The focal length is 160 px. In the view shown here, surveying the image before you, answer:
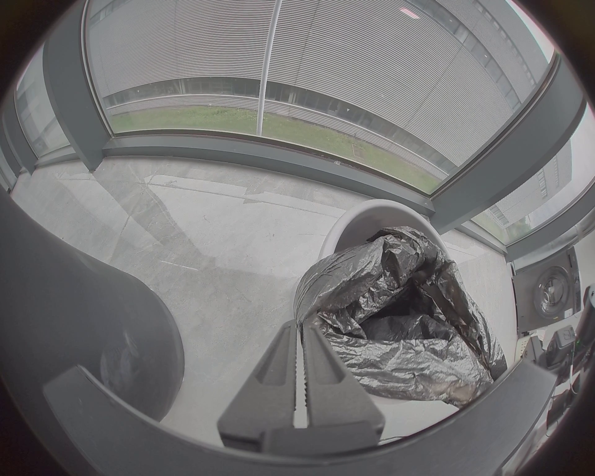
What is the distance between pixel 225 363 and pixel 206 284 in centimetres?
16.9

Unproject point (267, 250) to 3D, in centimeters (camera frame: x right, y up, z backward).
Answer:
(-6.8, -2.7, -36.6)

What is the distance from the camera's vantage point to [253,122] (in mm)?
385

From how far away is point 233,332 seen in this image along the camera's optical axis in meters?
0.281

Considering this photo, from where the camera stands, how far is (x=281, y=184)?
449 millimetres

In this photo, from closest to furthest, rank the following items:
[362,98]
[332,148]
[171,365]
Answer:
[171,365] < [362,98] < [332,148]

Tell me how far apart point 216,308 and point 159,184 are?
383mm

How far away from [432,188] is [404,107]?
15.30 inches

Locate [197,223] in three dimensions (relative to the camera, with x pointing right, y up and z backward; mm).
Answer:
(-242, 35, -350)

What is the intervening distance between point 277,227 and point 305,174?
195 mm

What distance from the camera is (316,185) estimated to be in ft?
1.564

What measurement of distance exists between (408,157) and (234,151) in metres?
0.551

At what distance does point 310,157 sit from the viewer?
1.523 ft

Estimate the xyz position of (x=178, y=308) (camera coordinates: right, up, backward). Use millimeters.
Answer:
(-249, -146, -271)

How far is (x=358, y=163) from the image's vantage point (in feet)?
1.615

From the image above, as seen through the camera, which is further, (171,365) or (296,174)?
(296,174)

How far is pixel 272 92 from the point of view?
31.0 cm

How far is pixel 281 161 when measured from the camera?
1.426 feet

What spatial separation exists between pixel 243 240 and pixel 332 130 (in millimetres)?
382

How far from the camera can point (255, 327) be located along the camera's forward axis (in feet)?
0.970

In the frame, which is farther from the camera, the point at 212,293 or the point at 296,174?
the point at 296,174

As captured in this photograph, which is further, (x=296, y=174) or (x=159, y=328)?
(x=296, y=174)

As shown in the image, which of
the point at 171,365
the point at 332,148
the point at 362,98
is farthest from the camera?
the point at 332,148
